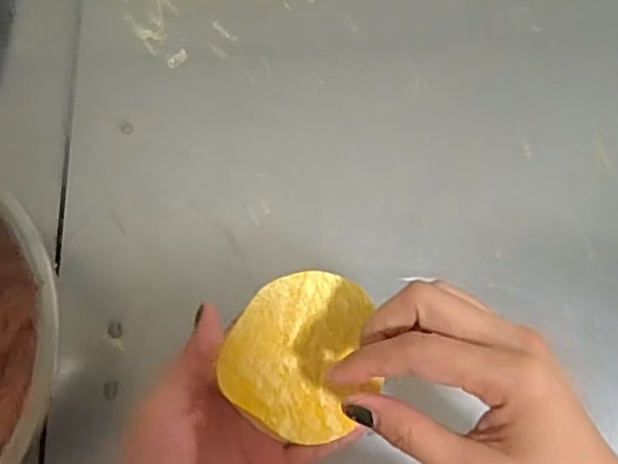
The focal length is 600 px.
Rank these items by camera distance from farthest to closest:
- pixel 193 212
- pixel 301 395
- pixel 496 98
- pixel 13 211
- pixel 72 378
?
pixel 496 98 > pixel 193 212 > pixel 72 378 > pixel 13 211 > pixel 301 395

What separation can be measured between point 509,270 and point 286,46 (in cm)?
27.7

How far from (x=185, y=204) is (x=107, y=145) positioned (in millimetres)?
88

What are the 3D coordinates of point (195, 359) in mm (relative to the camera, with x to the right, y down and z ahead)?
(-56, 62, 294)

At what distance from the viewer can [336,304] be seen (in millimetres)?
325

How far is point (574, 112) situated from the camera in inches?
21.84

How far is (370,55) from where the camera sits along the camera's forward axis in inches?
22.13

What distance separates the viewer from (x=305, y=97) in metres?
0.540

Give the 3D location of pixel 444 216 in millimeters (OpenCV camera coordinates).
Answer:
(112, -14, 523)

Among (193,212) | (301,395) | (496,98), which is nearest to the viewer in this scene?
(301,395)

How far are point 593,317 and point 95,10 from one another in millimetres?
513

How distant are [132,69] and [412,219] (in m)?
0.285

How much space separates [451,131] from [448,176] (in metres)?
0.044

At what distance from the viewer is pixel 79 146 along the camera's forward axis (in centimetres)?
50.8

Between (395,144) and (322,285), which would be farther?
(395,144)

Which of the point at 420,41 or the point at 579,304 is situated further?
the point at 420,41

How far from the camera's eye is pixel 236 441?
1.037ft

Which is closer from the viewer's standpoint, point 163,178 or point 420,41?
point 163,178

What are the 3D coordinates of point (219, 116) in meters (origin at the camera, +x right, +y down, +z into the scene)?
(-0.080, -0.104, 0.529)

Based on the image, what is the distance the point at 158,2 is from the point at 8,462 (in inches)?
16.44

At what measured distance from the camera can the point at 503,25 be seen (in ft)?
1.910

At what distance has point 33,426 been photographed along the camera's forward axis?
345mm

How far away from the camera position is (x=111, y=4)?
55.3 centimetres
